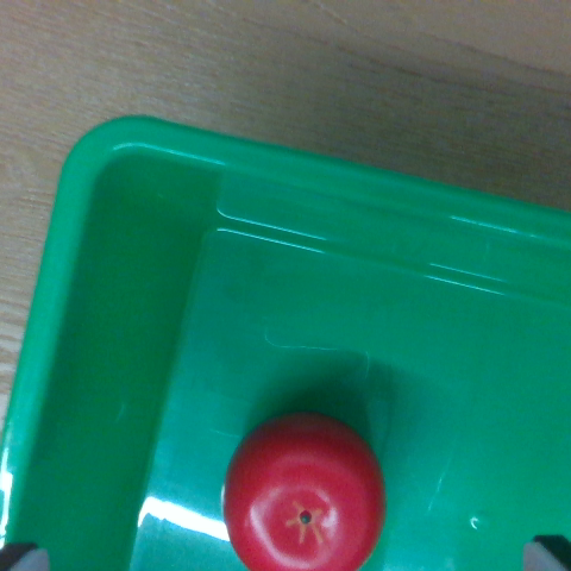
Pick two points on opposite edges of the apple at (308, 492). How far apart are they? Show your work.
Actual span ≈ 7.0 cm
Edge pixels: (224, 492), (383, 492)
Span in the image = 383 - 224 = 159 px
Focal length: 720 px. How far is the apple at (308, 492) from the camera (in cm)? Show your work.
Depth = focal length · actual span / span in the image = 720 · 7.0 / 159 = 31.7 cm
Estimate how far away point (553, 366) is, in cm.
36.8
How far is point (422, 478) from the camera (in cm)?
37.7
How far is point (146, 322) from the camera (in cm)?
32.7
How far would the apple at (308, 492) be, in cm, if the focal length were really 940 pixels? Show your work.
Depth = focal length · actual span / span in the image = 940 · 7.0 / 159 = 41.4 cm
